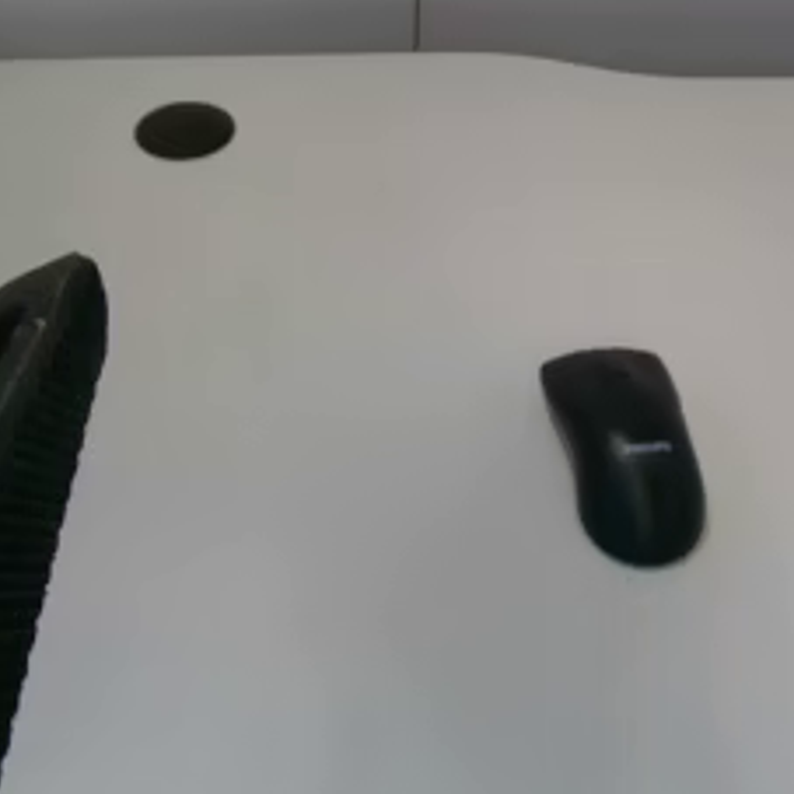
1. Okay, and how long is the black mouse? Report lengths in cm.
10.2
2. What does the black mouse measure across? Report lengths in cm.
4.9
3. What's the camera depth reading for the black mouse? Report lengths in cm.
49.4
